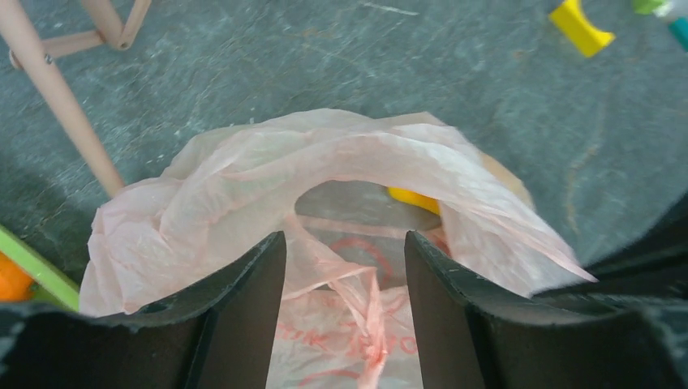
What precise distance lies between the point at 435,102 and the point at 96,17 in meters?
0.316

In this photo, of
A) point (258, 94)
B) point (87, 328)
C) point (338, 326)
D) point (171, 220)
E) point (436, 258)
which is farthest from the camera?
point (258, 94)

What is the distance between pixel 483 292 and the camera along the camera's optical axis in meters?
0.083

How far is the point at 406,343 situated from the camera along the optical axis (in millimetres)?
288

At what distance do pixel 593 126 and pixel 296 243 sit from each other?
411mm

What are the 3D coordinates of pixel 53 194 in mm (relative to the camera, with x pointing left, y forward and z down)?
(247, 291, -2)

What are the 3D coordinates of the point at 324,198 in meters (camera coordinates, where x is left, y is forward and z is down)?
(0.025, 0.340, 0.002)

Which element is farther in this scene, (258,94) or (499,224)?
(258,94)

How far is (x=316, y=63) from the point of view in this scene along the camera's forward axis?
367 mm

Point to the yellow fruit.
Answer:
(412, 198)

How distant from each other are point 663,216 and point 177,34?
593 mm

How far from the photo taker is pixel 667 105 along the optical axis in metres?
0.470

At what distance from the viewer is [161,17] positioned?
34.1cm

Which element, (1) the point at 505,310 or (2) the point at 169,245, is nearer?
(1) the point at 505,310

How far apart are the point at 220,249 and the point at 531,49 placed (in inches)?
17.21

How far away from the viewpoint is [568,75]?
0.442 metres

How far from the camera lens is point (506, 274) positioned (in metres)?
0.218

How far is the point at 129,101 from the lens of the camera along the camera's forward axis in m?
0.319
